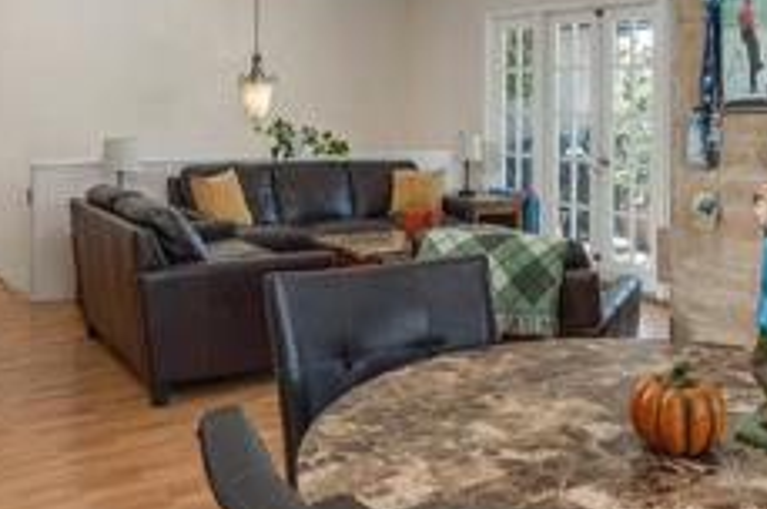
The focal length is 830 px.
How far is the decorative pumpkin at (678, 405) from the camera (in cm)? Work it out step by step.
Edges: (628, 410), (728, 410)
True size ≈ 15.5 cm
Apparent size = 728 − 628 = 100 px
Depth = focal length × true size / apparent size = 830 × 15.5 / 100 = 128.7 cm
